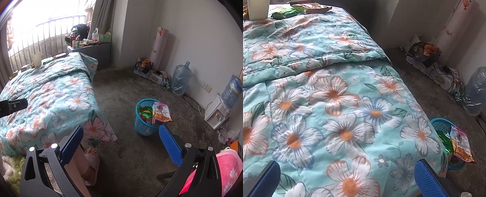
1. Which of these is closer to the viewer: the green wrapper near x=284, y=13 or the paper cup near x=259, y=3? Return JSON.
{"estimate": "paper cup"}
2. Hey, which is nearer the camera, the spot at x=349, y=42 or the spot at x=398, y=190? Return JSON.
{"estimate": "spot at x=398, y=190"}
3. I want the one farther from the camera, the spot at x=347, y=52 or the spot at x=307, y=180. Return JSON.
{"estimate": "spot at x=347, y=52"}
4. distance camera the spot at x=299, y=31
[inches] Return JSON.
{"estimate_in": 13.1}
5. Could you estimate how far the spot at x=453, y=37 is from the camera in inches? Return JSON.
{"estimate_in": 49.7}
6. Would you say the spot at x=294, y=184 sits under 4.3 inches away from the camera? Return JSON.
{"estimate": false}
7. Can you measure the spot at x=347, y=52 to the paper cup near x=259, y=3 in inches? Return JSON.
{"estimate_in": 10.7}
